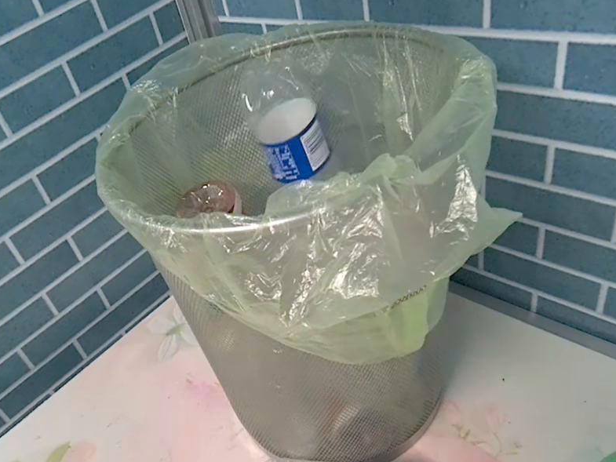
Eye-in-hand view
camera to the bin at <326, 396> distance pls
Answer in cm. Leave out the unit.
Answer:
41.0
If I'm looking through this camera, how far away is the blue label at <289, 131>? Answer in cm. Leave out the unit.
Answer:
40.9
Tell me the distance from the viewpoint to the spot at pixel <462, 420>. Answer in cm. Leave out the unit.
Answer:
49.2
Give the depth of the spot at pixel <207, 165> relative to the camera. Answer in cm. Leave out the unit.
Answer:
50.8
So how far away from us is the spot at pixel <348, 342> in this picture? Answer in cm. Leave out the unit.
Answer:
34.9
